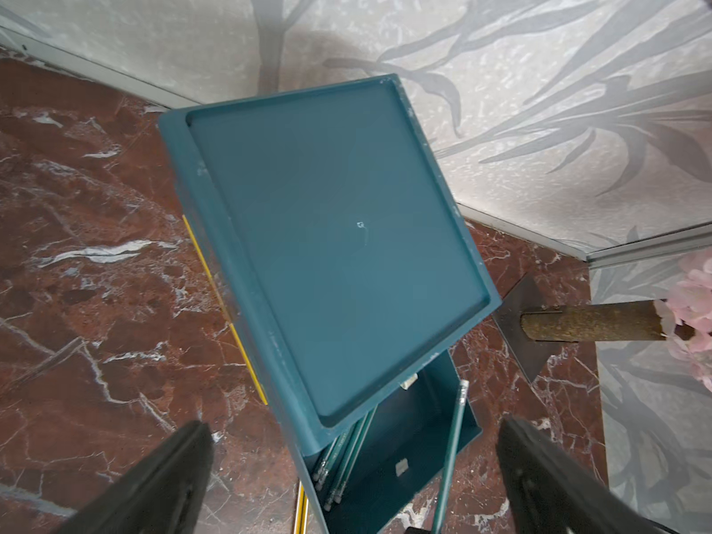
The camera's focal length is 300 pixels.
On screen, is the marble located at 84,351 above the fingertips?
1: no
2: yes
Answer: 2
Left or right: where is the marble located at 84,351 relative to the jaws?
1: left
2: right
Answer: 1
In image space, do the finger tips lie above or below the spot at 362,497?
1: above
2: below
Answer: 1
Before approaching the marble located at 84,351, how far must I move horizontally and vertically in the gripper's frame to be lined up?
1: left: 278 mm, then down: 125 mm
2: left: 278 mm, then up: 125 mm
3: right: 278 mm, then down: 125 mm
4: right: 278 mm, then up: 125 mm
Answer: 1
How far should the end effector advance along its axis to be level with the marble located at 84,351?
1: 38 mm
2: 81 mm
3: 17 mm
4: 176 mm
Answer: 4
